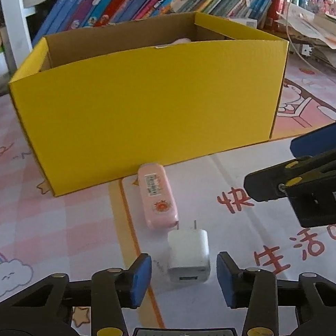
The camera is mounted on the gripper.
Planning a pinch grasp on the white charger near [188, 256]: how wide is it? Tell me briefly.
Looks like 1in.
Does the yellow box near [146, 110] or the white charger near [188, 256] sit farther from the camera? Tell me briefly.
Probably the yellow box.
